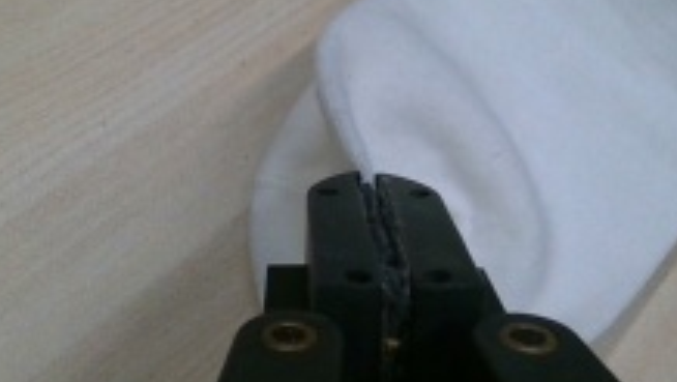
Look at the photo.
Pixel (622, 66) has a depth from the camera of 165 mm.
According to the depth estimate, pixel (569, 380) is 64 mm from the camera.
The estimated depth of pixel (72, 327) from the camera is 121 mm.
